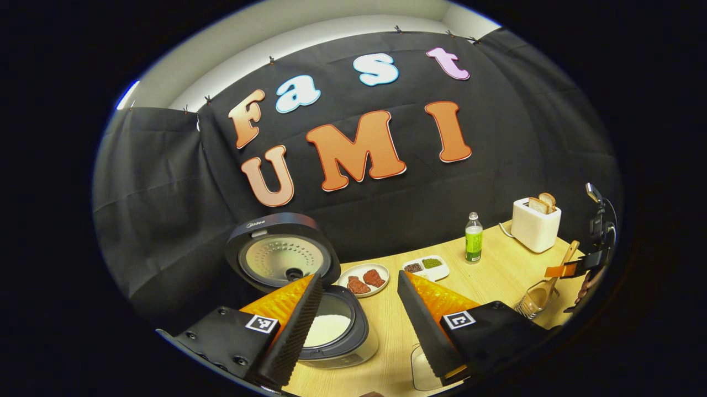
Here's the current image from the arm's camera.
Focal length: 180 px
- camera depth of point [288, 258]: 0.343 metres
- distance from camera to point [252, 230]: 0.260 metres
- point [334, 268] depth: 0.371 metres
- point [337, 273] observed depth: 0.384 metres
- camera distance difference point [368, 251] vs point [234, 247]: 0.536 metres
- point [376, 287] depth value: 0.543 metres
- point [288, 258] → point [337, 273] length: 0.124 metres
